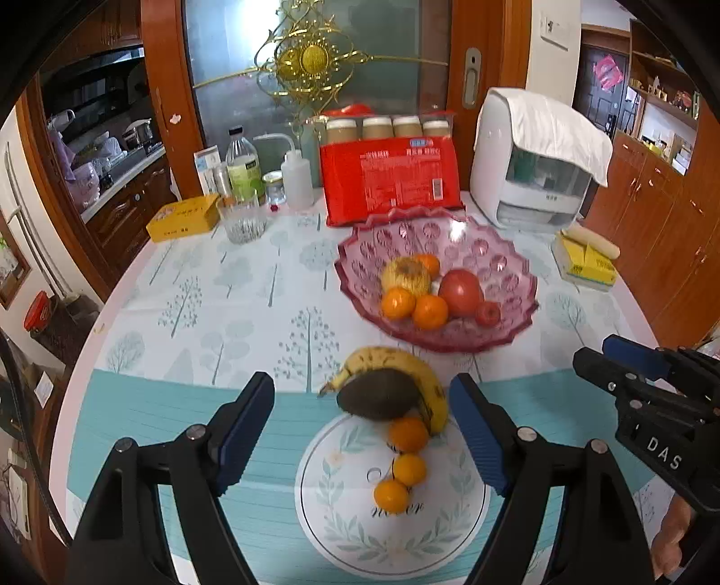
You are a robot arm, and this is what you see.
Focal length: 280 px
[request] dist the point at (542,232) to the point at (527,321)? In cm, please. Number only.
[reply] 38.1
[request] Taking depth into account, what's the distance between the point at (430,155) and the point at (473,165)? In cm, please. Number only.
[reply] 14.1
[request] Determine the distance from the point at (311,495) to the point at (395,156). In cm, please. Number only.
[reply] 52.7
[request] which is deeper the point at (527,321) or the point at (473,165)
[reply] point at (473,165)
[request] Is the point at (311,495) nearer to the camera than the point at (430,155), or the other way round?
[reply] point at (311,495)
